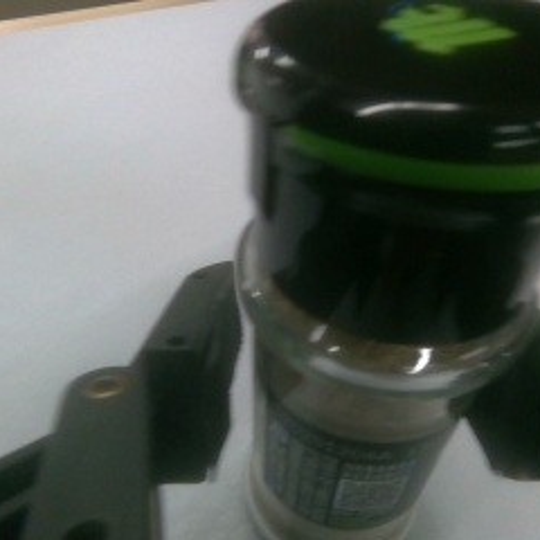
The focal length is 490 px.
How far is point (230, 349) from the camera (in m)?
0.081
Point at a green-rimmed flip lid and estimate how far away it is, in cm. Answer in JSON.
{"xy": [480, 95], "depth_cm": 4.5}
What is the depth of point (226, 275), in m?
0.088
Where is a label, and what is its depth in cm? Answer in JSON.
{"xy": [347, 482], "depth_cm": 7.7}
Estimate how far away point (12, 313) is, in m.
0.161
